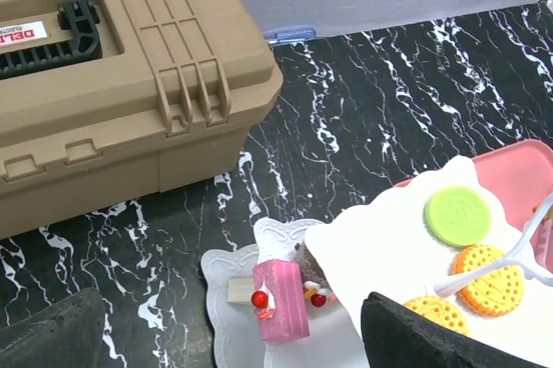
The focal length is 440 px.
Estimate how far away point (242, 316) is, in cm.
50.7
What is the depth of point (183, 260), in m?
0.530
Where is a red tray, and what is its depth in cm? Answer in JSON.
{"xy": [521, 169], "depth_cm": 65.0}
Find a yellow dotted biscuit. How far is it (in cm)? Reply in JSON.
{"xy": [491, 295], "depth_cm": 27.4}
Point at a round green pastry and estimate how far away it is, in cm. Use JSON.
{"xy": [456, 207], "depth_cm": 29.6}
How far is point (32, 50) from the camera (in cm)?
34.7
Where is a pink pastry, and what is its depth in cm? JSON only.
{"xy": [275, 274], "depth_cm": 36.0}
